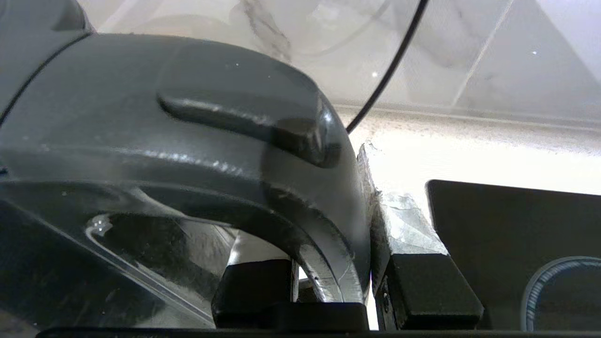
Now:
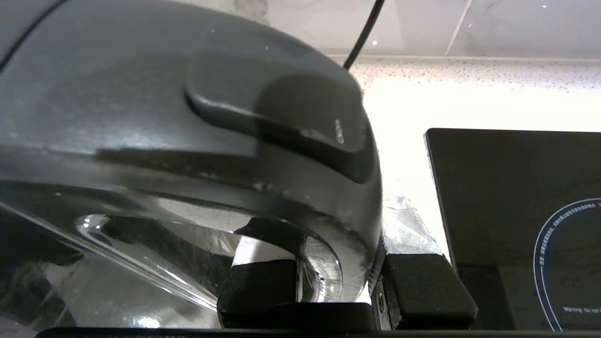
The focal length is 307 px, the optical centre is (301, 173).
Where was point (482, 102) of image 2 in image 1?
[480, 158]
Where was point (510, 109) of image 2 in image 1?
[504, 166]
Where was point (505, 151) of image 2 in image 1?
[500, 206]
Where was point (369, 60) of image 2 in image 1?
[379, 113]
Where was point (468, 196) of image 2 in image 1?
[466, 247]
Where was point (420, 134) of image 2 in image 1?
[422, 185]
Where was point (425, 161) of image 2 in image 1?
[426, 210]
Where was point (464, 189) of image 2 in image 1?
[461, 240]
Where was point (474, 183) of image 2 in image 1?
[471, 235]
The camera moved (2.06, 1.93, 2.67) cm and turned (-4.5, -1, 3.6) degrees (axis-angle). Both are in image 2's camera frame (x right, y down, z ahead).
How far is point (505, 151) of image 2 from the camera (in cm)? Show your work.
In image 1: (500, 206)
Lens distortion: small
Corrected for the turn = (500, 206) rotated by (4.5, 1, -3.6) degrees = (508, 169)
Disparity in y = 169 − 151 = 18 px
Pixels from centre = 169 − 173 = -4 px
Depth = (focal length × move down − pixels from centre × move ahead) ÷ disparity = (307 × 1.93 − (-4) × 2.67) ÷ 18 = (592.51 − (-10.68)) ÷ 18 = 603.19 ÷ 18 = 33.5 cm
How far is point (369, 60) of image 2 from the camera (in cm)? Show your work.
In image 1: (379, 113)
Lens distortion: small
Corrected for the turn = (379, 113) rotated by (4.5, 1, -3.6) degrees = (382, 82)
Disparity in y = 82 − 60 = 22 px
Pixels from centre = 82 − 173 = -91 px
Depth = (focal length × move down − pixels from centre × move ahead) ÷ disparity = (307 × 1.93 − (-91) × 2.67) ÷ 22 = (592.51 − (-242.97)) ÷ 22 = 835.48 ÷ 22 = 38.0 cm
